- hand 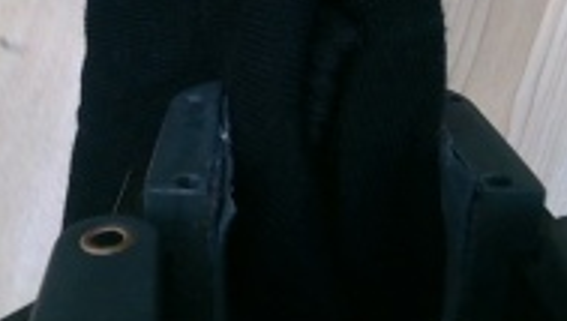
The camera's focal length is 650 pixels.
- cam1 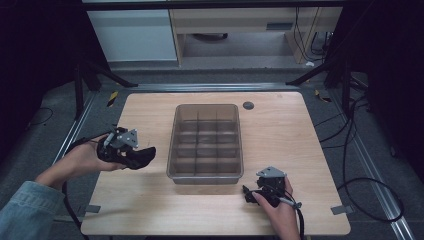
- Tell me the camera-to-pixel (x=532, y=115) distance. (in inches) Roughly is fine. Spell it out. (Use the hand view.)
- Nine inches
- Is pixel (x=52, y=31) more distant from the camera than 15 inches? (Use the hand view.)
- No
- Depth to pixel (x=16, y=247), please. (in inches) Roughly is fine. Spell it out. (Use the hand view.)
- Ten inches
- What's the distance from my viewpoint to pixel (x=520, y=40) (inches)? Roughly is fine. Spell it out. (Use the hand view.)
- Nine inches
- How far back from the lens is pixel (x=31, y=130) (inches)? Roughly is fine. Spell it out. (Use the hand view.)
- Nine inches
